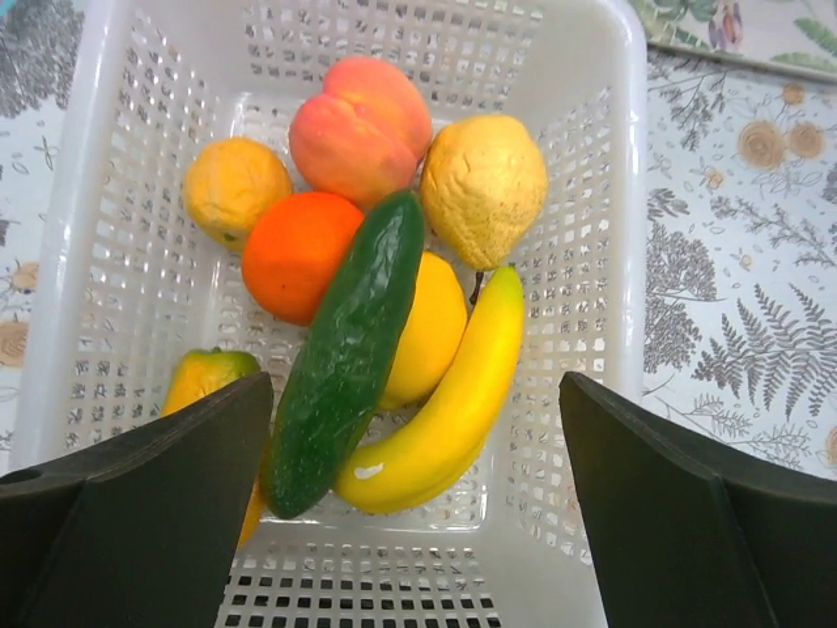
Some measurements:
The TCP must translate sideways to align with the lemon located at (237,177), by 94 millimetres to the left.
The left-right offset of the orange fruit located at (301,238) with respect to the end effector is 57 millimetres to the left.
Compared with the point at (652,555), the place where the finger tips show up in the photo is higher.
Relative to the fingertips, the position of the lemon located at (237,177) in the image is higher.
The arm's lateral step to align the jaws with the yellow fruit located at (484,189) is 35 millimetres to the right.
